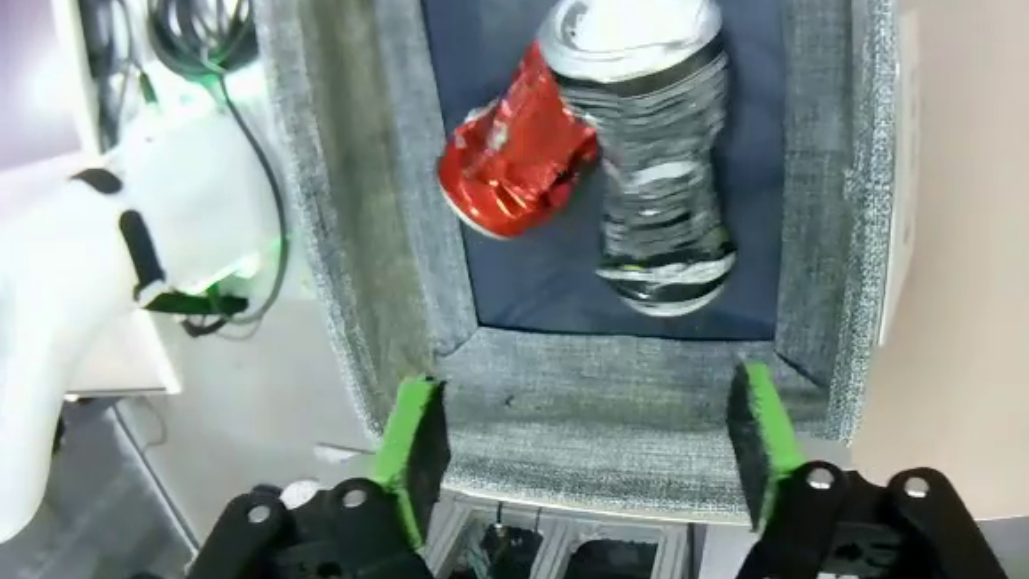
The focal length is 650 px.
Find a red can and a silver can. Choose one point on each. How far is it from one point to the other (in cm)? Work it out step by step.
Red can: pixel (517, 151), depth: about 24.8 cm
Silver can: pixel (648, 142), depth: about 24.1 cm
Offset in the image plane: about 5.0 cm
Depth offset = 24.8 - 24.1 = 0.7 cm
Straight-line distance = sqrt(offset in the image plane^2 + depth offset^2) = sqrt(5.0^2 + 0.7^2) = 5.0 cm
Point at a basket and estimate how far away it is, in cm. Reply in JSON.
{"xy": [339, 142], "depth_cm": 26.7}
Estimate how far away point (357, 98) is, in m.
0.287
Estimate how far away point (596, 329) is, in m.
0.323
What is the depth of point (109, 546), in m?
1.761
